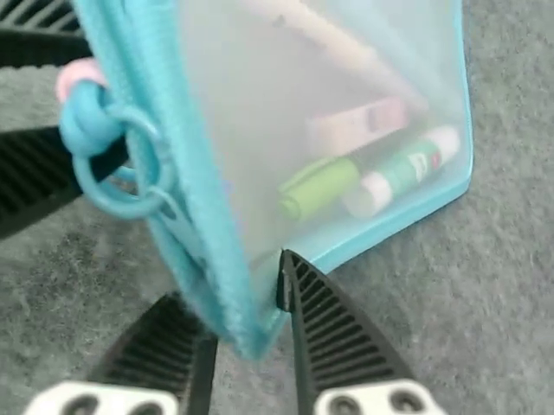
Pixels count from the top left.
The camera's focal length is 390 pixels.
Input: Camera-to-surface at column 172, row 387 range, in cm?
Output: 7.9 centimeters
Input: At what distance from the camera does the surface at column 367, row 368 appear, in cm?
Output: 8.0 centimeters
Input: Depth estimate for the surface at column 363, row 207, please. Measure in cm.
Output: 19.2 centimeters
